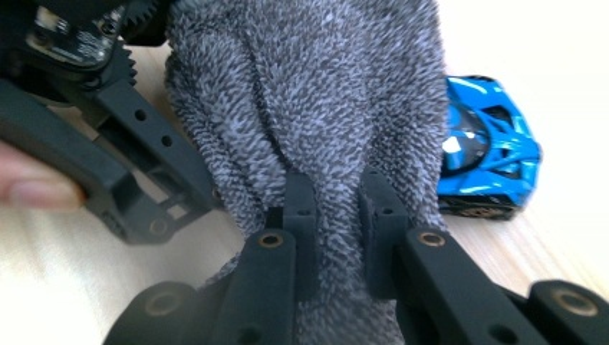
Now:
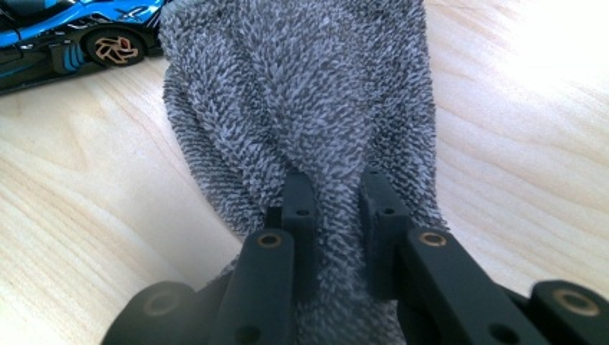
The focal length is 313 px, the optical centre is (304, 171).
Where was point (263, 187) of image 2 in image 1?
moved
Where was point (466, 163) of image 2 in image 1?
out of view
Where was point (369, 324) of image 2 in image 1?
moved
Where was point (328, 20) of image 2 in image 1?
moved
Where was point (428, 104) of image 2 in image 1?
moved
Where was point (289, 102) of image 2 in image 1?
moved
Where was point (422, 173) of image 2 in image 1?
moved
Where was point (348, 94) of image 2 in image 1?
moved
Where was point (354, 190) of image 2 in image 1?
moved
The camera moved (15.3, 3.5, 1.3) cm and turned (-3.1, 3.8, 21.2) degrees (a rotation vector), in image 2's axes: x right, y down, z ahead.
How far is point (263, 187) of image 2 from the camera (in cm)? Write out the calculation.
Match in image 1: it moved, so can't triangulate
Depth: about 9.1 cm
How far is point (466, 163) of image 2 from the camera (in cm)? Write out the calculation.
Match in image 1: out of view, so can't triangulate
Depth: about 13.6 cm
